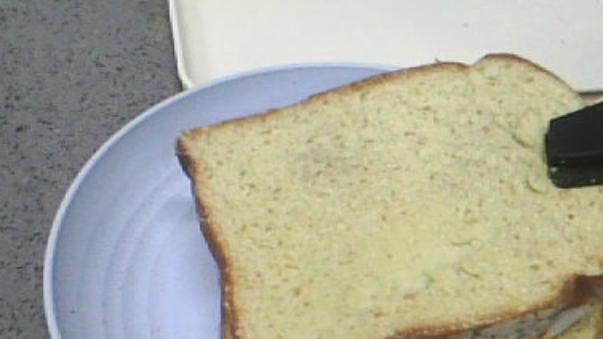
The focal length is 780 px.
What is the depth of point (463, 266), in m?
0.243
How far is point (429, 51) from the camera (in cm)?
41.8
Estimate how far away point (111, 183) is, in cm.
30.0
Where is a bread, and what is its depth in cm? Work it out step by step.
Position in the image: (387, 224)
Opposite edges: (221, 283), (554, 187)
Size in pixels = sqrt((554 - 221)**2 + (283 - 187)**2) = 347 px
Actual size ~ 11.2 cm
Depth = focal length * actual size / size in pixels = 780 * 11.2 / 347 = 25.2 cm
